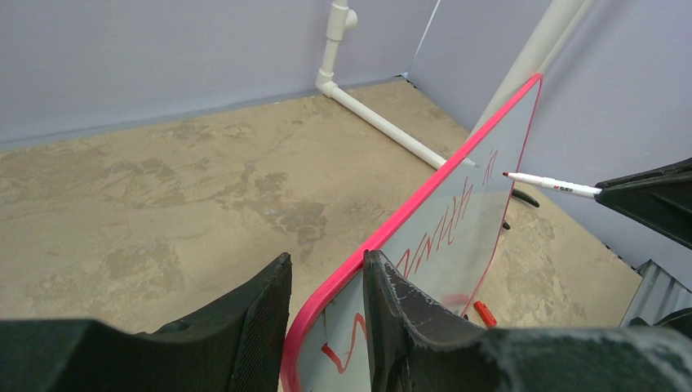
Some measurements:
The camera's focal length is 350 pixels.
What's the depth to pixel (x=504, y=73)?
Approximately 81.0 cm.
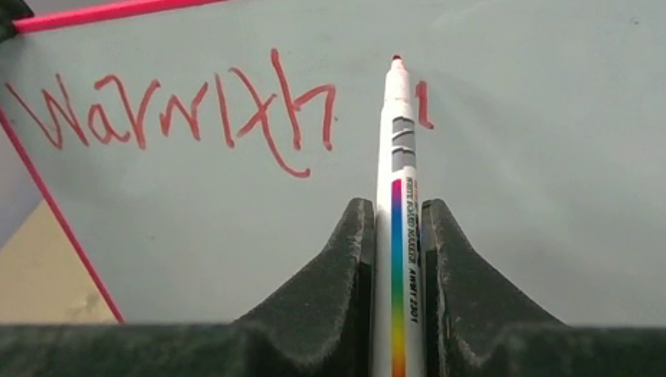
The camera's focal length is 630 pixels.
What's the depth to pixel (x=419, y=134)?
Approximately 23.5 cm.
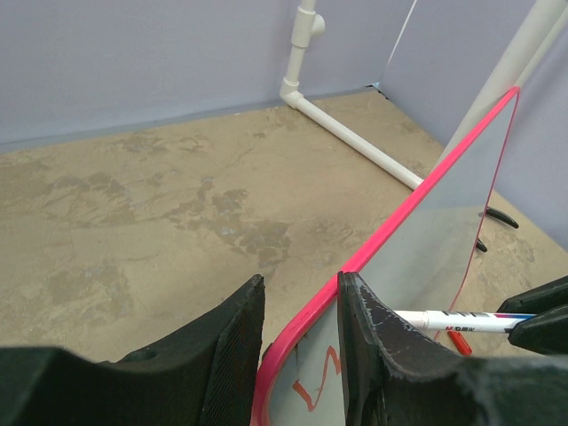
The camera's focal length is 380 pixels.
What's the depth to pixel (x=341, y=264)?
Approximately 54.1 cm.
